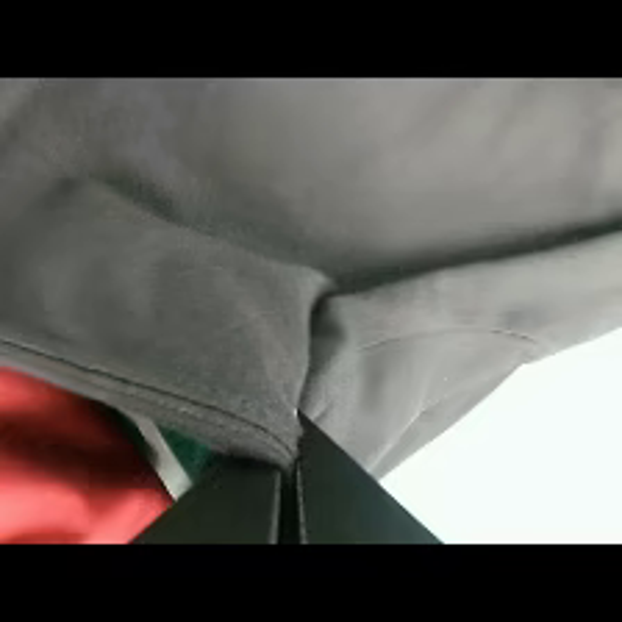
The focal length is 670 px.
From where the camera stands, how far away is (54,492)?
202 mm

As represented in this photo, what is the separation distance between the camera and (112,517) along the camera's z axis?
21.3 cm

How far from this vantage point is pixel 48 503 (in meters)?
0.20
